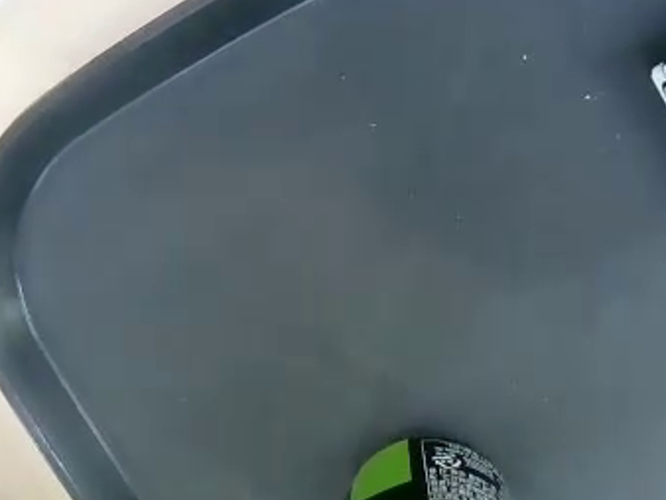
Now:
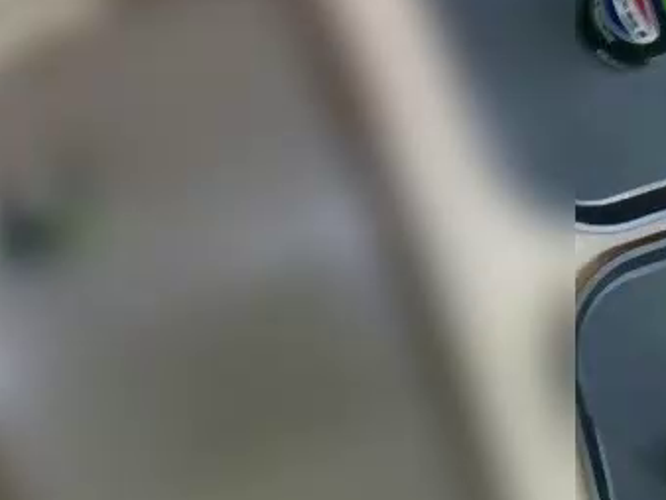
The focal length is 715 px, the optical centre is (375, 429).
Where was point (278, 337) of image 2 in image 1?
out of view
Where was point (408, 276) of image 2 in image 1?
out of view
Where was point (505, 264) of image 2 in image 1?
out of view
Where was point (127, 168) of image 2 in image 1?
out of view
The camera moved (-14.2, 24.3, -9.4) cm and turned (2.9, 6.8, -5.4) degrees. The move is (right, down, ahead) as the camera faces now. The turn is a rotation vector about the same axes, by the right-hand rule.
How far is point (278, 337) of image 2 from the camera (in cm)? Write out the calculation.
In image 1: out of view, so can't triangulate
Depth by eye ≈ 35.5 cm
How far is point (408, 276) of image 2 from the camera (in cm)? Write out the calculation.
In image 1: out of view, so can't triangulate
Depth by eye ≈ 35.1 cm
